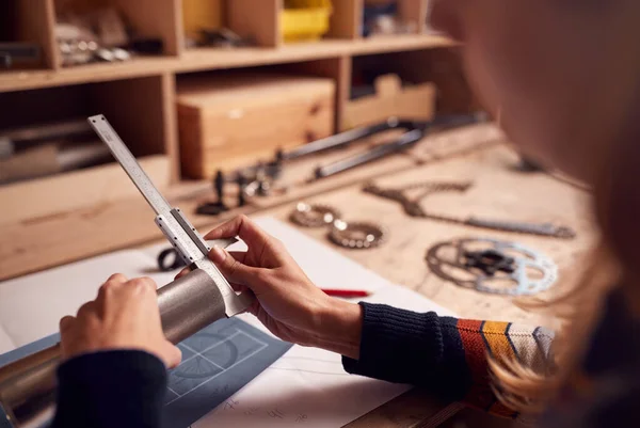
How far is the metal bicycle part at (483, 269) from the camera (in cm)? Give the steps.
Opposite edges: (425, 255), (557, 277)
True size ≈ 20.2 cm
Size in pixels = sqrt((557 - 425)^2 + (277 - 255)^2) = 134 px
Focal length ≈ 620 px
Depth = focal length * true size / size in pixels = 620 * 20.2 / 134 = 93.5 cm
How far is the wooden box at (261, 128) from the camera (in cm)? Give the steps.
Opposite edges: (177, 130), (333, 118)
True size ≈ 33.7 cm
Size in pixels = sqrt((333 - 177)^2 + (130 - 118)^2) = 156 px
Depth = focal length * true size / size in pixels = 620 * 33.7 / 156 = 133.9 cm
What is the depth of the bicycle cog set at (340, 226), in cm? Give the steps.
Opposite edges: (292, 210), (379, 244)
True size ≈ 16.3 cm
Size in pixels = sqrt((379 - 292)^2 + (244 - 210)^2) = 93 px
Depth = focal length * true size / size in pixels = 620 * 16.3 / 93 = 108.7 cm
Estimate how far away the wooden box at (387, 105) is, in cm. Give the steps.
Opposite edges: (341, 109), (435, 97)
True size ≈ 26.2 cm
Size in pixels = sqrt((435 - 341)^2 + (109 - 97)^2) = 95 px
Depth = focal length * true size / size in pixels = 620 * 26.2 / 95 = 171.0 cm
